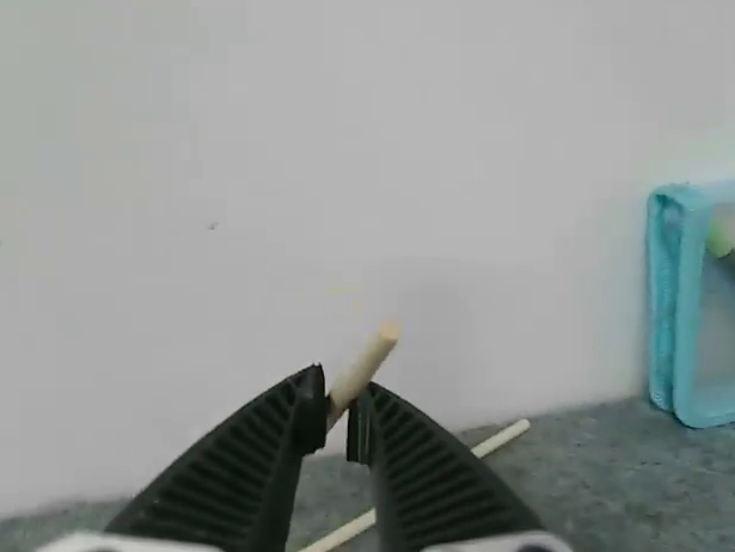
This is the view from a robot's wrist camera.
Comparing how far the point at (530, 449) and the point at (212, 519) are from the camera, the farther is the point at (530, 449).
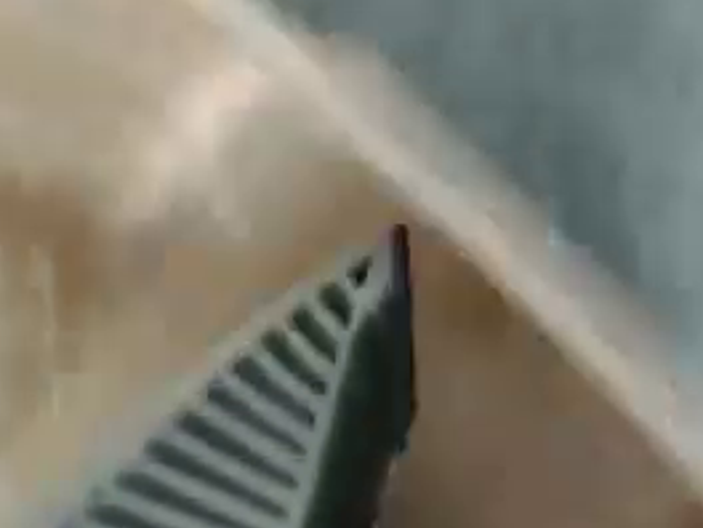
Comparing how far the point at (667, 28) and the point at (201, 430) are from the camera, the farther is the point at (667, 28).
